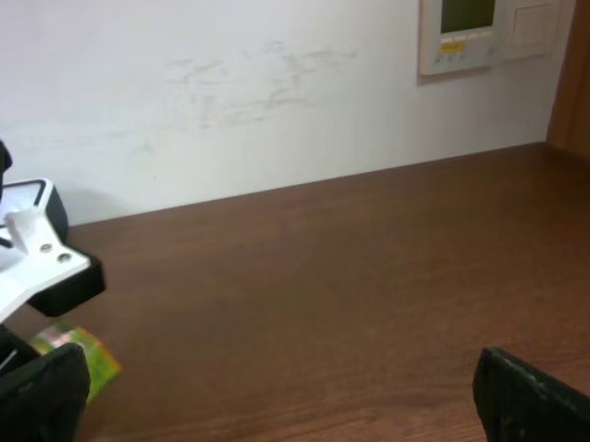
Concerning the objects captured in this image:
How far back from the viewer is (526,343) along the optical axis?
31.9cm

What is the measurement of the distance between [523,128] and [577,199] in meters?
0.21

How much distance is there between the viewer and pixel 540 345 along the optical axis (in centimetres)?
31.6

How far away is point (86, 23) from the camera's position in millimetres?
486

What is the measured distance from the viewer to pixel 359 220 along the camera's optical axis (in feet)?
1.72

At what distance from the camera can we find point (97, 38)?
1.629 feet

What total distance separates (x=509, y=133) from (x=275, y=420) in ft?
2.05

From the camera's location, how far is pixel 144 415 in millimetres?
291

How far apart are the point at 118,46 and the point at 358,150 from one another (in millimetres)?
374

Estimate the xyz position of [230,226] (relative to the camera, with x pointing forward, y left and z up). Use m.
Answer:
(0.546, 0.089, -0.008)

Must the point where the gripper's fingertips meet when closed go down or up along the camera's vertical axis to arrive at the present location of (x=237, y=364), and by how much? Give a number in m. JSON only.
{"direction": "down", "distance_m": 0.084}

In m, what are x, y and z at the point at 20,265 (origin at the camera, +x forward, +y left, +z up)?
(0.232, 0.166, -0.027)

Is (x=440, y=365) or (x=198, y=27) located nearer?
(x=440, y=365)

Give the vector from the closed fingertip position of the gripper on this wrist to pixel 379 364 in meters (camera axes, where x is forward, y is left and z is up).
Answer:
(0.220, -0.070, -0.078)

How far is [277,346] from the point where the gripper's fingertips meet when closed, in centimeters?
25.6

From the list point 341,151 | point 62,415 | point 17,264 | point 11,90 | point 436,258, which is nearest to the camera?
point 62,415

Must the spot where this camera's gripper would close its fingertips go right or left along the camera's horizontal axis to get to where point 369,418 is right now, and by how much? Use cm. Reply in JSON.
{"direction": "right", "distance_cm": 5.5}

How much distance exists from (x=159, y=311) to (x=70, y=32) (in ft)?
1.22

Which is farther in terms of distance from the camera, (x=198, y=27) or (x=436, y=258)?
(x=198, y=27)

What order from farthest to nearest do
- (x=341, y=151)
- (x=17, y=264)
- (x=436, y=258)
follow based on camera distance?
1. (x=341, y=151)
2. (x=436, y=258)
3. (x=17, y=264)

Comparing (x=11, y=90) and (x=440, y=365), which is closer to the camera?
(x=440, y=365)

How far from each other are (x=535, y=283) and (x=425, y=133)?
0.34m

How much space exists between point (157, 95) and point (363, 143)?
316mm

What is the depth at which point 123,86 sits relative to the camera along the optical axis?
52.8 centimetres

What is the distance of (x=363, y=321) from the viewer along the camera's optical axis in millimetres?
358

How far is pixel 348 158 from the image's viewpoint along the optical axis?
0.64 metres

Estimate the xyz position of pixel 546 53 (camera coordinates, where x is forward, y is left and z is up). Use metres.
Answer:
(0.631, -0.391, 0.262)
